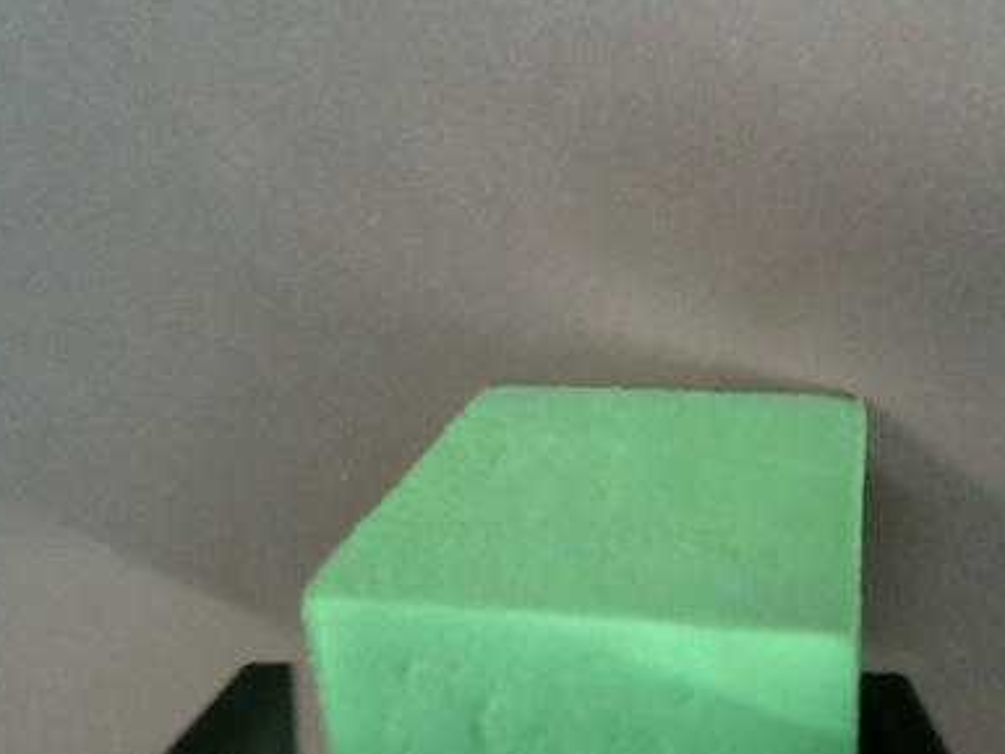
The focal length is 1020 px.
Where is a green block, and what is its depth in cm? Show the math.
Location: (604, 671)
Opposite edges: (317, 673), (857, 673)
Size in pixels = 857 - 317 = 540 px
Physical size ≈ 5.7 cm
Depth = focal length · physical size / size in pixels = 1020 · 5.7 / 540 = 10.8 cm
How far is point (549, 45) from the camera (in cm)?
14.1
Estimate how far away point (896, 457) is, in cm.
15.4
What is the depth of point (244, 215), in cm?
15.7
